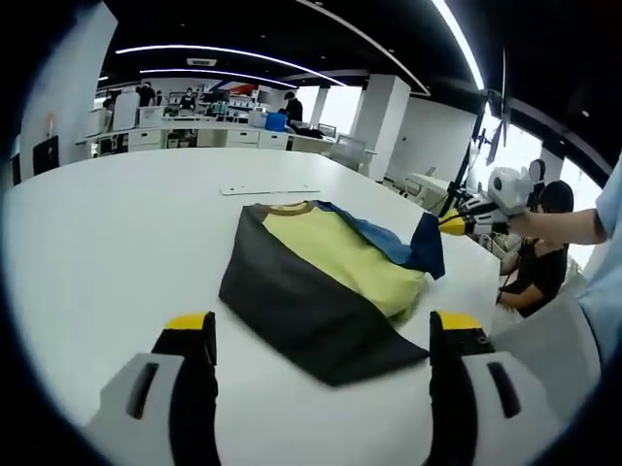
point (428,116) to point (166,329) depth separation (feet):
13.1
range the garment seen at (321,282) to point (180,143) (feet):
15.9
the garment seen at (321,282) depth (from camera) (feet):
0.8
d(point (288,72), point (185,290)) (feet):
23.1
